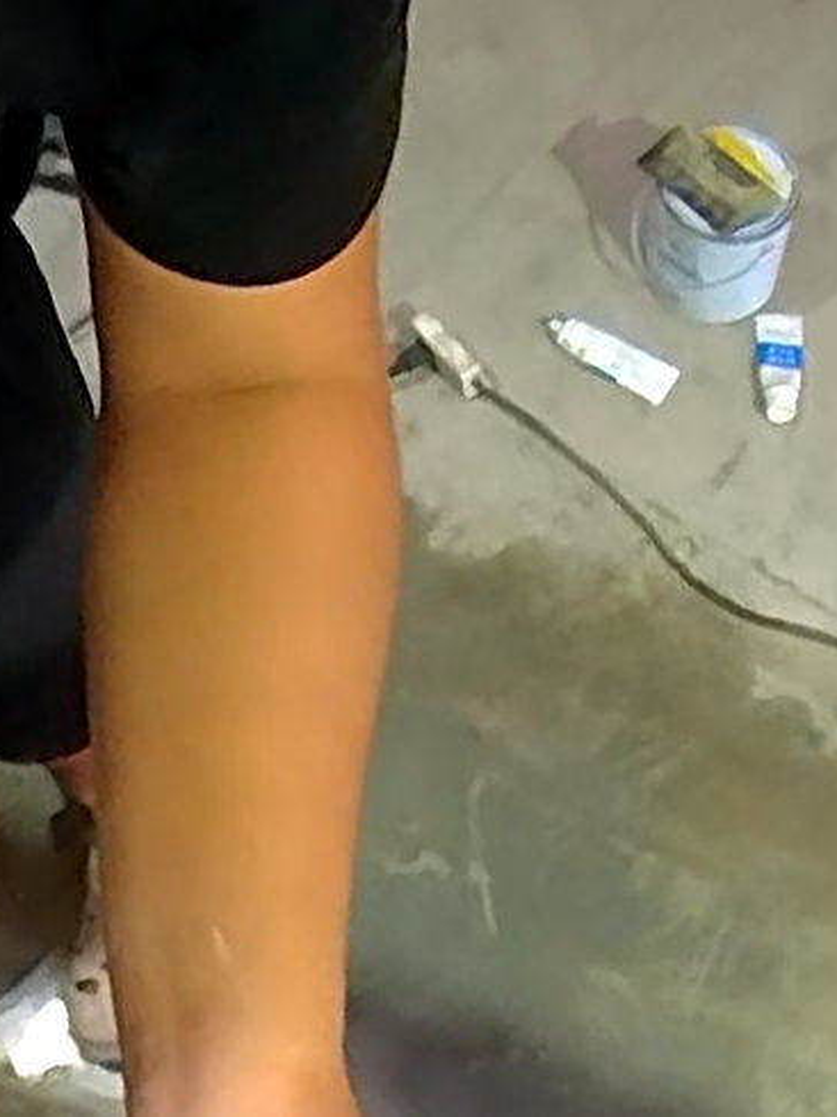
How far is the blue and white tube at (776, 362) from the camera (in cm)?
151.7
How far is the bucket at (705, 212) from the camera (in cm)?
143.0
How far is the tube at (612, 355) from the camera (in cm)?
151.3
